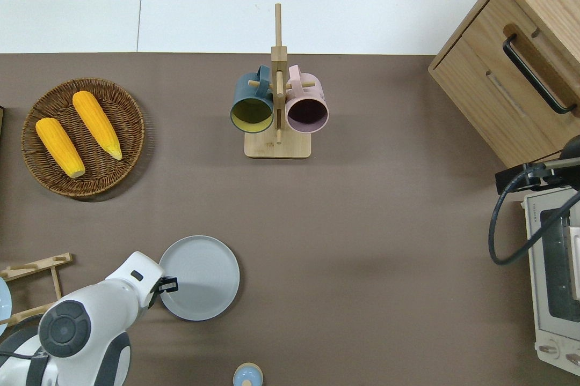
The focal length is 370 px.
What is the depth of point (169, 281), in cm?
75.2
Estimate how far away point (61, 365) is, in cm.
48.6
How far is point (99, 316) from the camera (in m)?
0.51
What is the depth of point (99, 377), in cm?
51.5
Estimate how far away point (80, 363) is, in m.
0.49
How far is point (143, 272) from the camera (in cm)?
63.2
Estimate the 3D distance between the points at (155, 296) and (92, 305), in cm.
20.4
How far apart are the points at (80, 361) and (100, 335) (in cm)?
3.7
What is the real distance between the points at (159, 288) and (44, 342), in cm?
25.7
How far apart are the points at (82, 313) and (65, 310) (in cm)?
2.2
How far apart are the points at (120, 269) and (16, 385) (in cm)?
20.0
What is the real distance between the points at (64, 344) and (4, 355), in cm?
11.9
